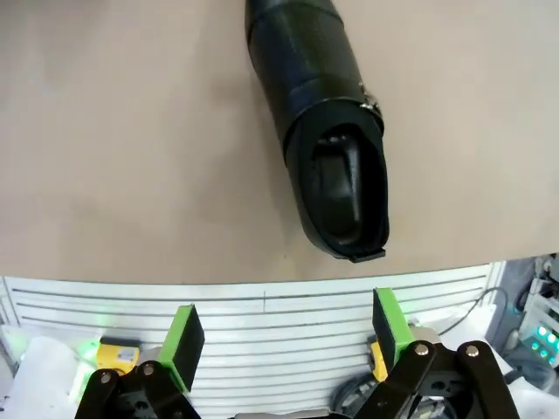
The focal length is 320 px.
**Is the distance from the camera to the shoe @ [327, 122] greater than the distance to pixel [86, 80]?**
no

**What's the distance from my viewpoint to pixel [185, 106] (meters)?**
about 0.260 m

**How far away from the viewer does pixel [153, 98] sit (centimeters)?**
about 25.2 cm

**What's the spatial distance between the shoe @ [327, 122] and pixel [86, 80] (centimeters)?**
about 22.0 cm

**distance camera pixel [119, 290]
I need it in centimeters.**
about 45.3 cm

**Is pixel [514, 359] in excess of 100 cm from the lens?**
yes

